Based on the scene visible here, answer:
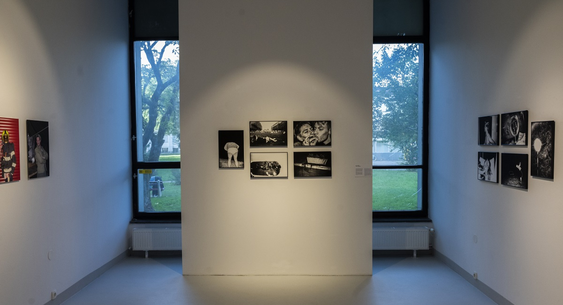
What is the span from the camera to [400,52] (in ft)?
21.9

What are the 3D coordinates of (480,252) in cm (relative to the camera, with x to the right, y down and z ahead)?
(235, 118, 494)

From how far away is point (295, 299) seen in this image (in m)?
4.68

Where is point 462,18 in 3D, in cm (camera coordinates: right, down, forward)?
(238, -176, 547)

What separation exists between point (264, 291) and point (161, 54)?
13.4ft

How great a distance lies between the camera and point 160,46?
673 cm

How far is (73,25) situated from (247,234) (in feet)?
11.1

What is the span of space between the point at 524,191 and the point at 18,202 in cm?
487

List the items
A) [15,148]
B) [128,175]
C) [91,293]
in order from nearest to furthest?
[15,148], [91,293], [128,175]

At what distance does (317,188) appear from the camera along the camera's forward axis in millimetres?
5570

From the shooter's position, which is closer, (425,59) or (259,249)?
(259,249)

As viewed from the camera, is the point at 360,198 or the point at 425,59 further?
the point at 425,59

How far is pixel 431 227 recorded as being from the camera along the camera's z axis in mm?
6531

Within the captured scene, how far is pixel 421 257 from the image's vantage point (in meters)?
6.36

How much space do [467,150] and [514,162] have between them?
112 cm

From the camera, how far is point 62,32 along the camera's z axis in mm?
4746

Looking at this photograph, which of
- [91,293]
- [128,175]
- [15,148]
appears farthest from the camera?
[128,175]

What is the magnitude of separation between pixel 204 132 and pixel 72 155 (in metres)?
1.61

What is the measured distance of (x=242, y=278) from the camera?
5492mm

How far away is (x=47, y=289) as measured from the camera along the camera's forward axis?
171 inches

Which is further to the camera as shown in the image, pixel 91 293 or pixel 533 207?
pixel 91 293

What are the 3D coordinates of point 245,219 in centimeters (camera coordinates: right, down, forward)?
(-48, 90, 559)

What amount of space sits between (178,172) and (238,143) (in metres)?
1.67
